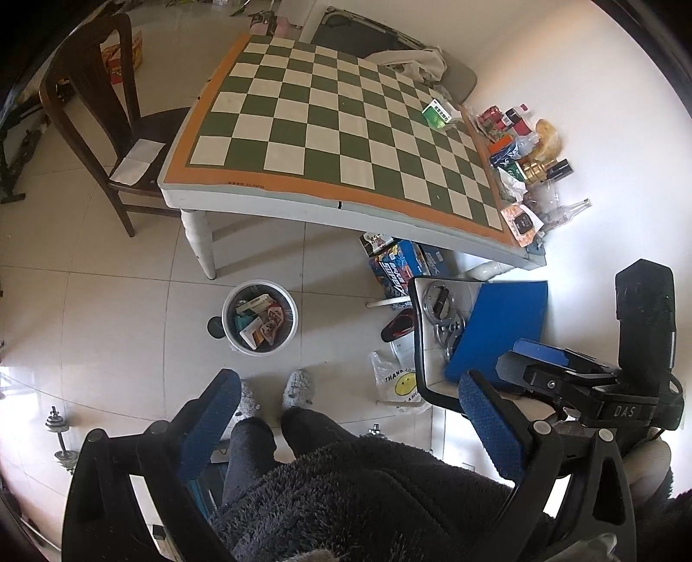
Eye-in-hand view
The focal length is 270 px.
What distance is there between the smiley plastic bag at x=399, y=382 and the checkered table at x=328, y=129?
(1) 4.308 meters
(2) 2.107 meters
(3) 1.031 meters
(3) 1.031 meters
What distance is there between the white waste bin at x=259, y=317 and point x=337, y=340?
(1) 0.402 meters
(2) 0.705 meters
(1) 0.402 meters
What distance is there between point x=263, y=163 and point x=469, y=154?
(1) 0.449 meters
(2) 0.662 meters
(2) 0.662 meters
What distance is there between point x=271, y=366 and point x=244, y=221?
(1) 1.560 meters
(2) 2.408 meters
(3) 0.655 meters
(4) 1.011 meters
(3) 0.655 meters
